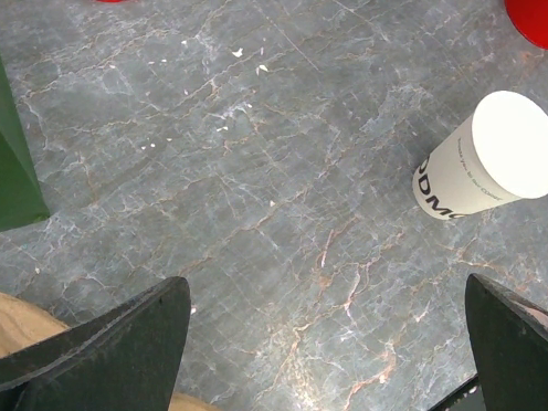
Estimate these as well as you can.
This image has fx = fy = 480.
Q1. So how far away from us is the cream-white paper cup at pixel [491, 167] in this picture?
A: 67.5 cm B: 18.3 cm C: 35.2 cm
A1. C: 35.2 cm

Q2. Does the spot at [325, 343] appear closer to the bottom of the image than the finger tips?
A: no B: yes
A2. B: yes

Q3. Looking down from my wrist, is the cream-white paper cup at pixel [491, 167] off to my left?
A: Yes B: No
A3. B: No

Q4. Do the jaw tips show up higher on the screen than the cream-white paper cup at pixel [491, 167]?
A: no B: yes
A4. A: no

